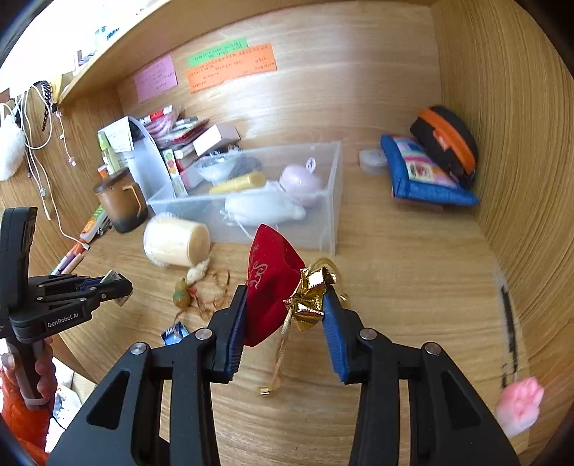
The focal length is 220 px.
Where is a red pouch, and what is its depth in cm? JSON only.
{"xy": [273, 272], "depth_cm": 11.1}
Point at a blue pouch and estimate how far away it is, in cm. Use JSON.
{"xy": [417, 178], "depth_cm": 23.3}
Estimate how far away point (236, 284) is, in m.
0.226
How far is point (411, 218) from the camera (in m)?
0.259
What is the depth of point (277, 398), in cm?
13.0
